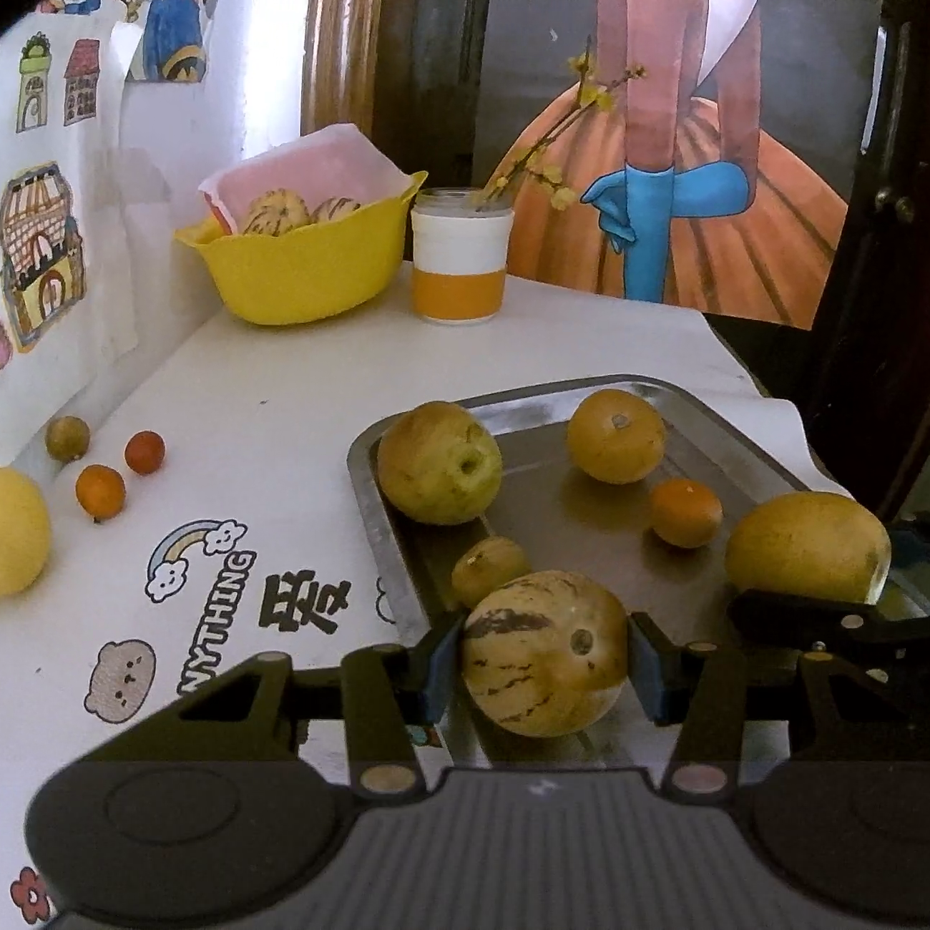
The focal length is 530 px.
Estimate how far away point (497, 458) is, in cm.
21.5
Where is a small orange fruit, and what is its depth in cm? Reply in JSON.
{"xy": [684, 508], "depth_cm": 22.4}
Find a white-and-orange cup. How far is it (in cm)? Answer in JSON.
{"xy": [458, 237], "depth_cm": 36.9}
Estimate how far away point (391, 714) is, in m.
0.08
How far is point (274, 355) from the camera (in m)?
0.36
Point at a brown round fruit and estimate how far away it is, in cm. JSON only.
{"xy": [617, 437], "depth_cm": 24.6}
